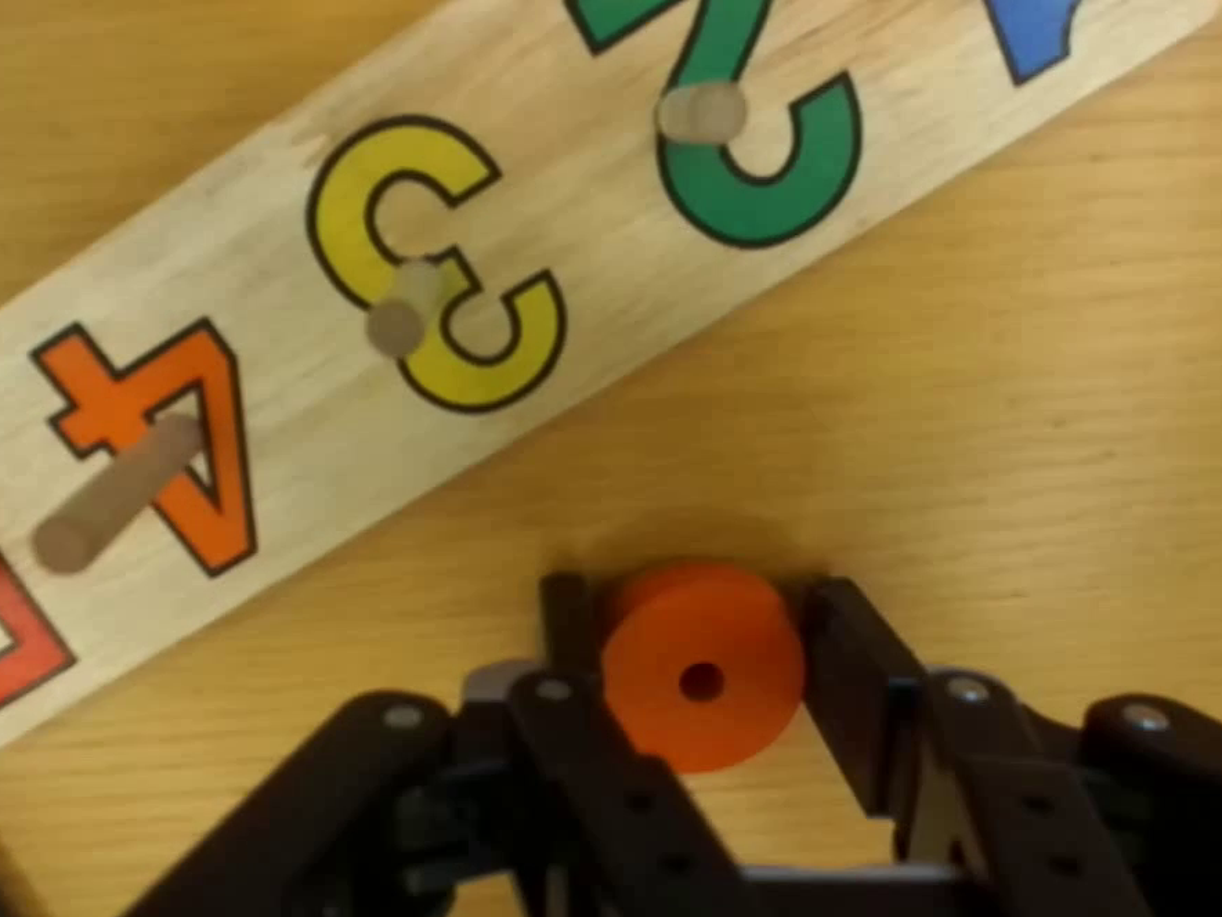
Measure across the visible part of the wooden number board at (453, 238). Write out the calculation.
Actual size ~ 5.3 cm
Opposite edges: (352, 69), (558, 412)
Size in the image = sqrt((558 - 352)**2 + (412 - 69)**2) = 400 px
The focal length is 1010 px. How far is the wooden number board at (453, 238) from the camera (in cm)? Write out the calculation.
Distance = focal length * actual size / size in the image = 1010 * 5.3 / 400 = 13.4 cm
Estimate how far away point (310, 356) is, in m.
0.142
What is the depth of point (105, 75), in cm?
13.9
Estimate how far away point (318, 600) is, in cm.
16.9
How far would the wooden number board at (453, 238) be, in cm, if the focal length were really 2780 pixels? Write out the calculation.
Distance = focal length * actual size / size in the image = 2780 * 5.3 / 400 = 36.8 cm
